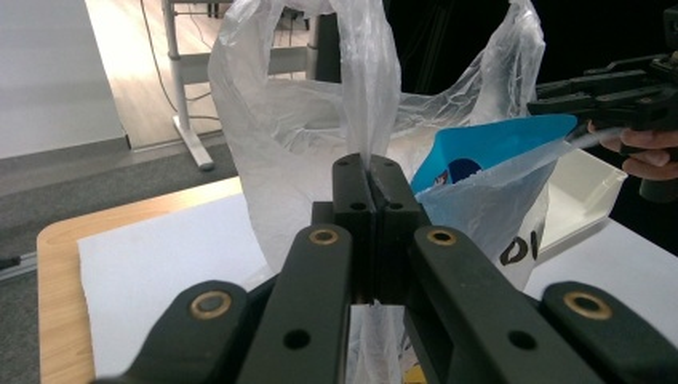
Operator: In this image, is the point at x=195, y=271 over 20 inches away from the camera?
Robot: No.
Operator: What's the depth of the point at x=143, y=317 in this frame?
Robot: Around 13.3 inches.
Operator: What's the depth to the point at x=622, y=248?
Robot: Around 20.4 inches.
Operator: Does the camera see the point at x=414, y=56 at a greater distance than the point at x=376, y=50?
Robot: Yes.
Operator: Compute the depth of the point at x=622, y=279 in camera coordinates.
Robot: Around 18.4 inches.
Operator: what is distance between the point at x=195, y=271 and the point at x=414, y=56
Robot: Around 55.3 inches.
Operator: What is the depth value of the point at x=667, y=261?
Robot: Around 20.0 inches.
